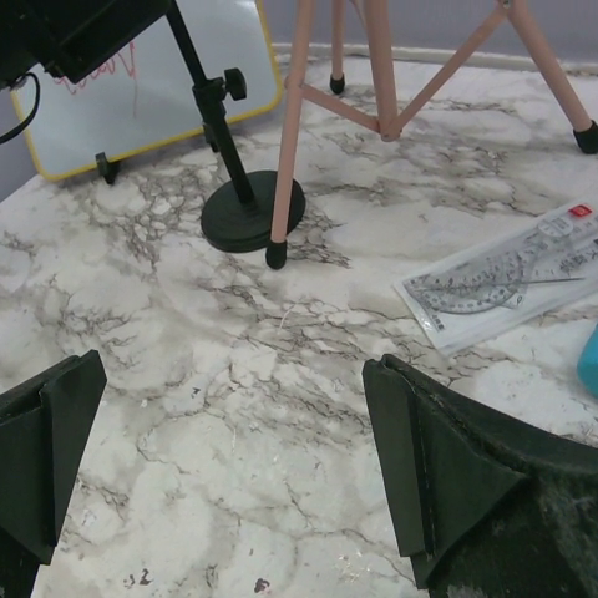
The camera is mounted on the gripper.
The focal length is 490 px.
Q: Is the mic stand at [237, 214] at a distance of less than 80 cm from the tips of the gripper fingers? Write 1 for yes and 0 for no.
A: 1
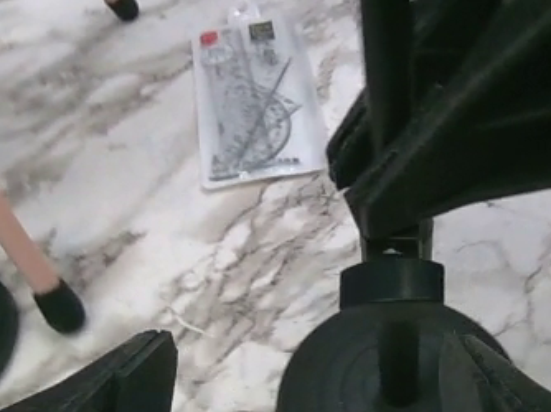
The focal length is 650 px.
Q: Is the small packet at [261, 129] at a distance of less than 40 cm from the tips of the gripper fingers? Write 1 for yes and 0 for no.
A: 1
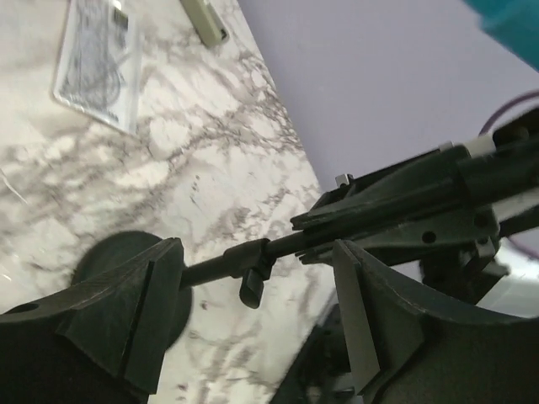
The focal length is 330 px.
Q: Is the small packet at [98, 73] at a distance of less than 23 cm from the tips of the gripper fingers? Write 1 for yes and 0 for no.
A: 0
